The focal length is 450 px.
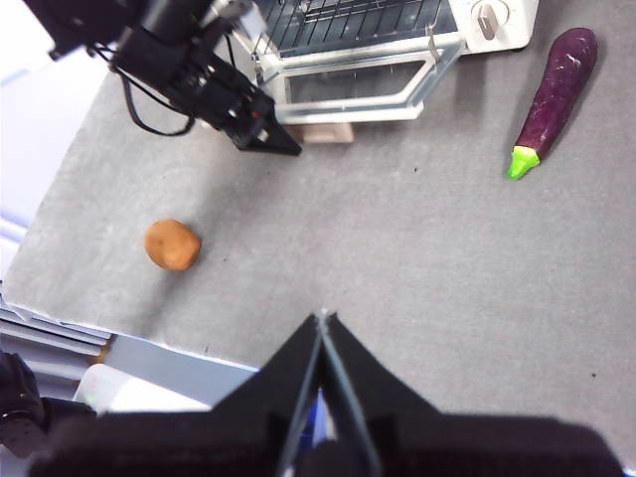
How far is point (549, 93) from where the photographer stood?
434mm

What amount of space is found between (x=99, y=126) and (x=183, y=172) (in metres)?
0.311

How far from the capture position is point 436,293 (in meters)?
0.446

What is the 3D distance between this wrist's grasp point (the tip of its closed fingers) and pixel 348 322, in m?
0.351

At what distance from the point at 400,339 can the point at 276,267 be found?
18.5cm

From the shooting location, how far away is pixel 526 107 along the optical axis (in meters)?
0.481

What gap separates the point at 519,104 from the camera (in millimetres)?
486

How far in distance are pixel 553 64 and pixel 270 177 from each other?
1.174 ft

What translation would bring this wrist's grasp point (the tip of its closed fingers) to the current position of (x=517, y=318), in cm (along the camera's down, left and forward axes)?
(4.7, -17.1, 26.8)

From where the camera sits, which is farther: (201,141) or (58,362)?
(58,362)

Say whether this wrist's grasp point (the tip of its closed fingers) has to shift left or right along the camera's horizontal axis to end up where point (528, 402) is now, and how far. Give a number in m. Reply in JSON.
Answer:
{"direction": "right", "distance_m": 0.167}

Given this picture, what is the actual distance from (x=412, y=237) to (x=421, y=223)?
0.72 inches

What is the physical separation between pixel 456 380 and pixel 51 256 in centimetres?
71.9

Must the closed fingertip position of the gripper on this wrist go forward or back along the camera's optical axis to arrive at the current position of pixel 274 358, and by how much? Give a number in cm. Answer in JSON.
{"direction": "back", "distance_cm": 3.4}

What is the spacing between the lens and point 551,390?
0.369 meters

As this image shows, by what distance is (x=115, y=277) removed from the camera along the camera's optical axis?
27.07 inches

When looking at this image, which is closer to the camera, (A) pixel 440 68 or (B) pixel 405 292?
(B) pixel 405 292

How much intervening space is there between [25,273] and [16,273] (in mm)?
30

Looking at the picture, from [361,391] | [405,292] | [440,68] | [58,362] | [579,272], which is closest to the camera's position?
[361,391]

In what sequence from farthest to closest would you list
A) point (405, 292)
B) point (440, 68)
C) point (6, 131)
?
1. point (6, 131)
2. point (440, 68)
3. point (405, 292)

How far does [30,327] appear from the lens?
1.469 m

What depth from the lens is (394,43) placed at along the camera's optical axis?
1.748ft

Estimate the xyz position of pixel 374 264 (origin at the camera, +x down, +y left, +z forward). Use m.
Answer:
(0.031, -0.053, 0.491)

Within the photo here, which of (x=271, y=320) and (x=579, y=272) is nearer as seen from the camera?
(x=579, y=272)

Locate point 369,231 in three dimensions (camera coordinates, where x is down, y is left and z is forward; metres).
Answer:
(-0.007, -0.049, 0.511)

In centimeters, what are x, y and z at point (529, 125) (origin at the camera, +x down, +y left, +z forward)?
(-10.8, -19.7, 43.7)

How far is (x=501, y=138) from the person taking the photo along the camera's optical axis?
0.480 m
